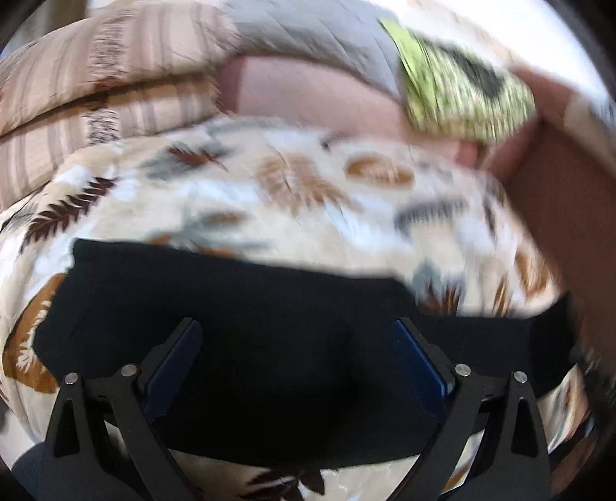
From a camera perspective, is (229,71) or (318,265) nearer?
(318,265)

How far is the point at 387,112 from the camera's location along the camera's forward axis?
1.637 feet

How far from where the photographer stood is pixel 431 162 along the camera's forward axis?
1.624 ft

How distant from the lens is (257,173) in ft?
1.005

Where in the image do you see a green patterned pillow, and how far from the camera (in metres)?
(462, 89), 0.363 metres

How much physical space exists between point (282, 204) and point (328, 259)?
0.089 m

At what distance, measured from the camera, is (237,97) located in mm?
518

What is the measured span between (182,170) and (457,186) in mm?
532

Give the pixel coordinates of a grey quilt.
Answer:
[308, 34]

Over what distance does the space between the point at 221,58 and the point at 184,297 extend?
0.397 metres

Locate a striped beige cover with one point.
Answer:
(77, 96)

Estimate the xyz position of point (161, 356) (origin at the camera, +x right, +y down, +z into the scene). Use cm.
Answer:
(-5.3, 4.1, 7.5)

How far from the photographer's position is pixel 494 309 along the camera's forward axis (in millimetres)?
196

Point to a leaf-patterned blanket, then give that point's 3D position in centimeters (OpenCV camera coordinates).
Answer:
[292, 192], at (-0.4, -7.3, 28.9)

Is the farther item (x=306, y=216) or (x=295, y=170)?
(x=295, y=170)

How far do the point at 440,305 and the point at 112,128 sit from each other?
0.536 meters

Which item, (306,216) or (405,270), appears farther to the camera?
(306,216)

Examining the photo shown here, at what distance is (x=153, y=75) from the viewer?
0.819 feet

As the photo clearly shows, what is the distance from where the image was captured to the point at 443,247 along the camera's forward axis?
274 millimetres

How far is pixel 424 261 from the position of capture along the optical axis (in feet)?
0.816

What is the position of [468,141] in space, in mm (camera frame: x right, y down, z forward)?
(507, -323, 501)
